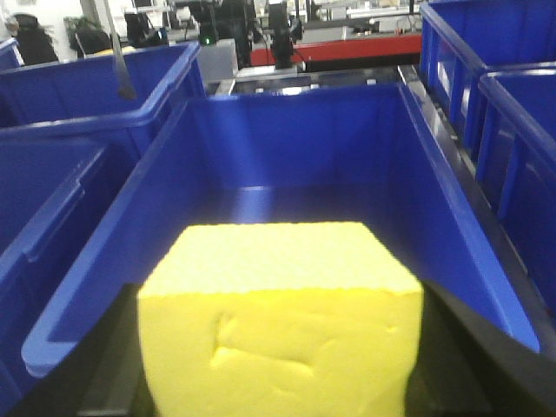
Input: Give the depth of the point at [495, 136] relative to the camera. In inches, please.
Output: It's 24.2 in away.
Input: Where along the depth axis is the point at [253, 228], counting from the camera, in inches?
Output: Its depth is about 4.2 in.
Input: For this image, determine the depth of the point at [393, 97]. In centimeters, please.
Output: Close to 64.7 cm.
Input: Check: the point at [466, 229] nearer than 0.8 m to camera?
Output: yep
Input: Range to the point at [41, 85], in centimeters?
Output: About 97.1 cm from the camera.
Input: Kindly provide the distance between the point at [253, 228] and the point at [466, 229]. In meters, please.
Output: Estimated: 0.314 m.
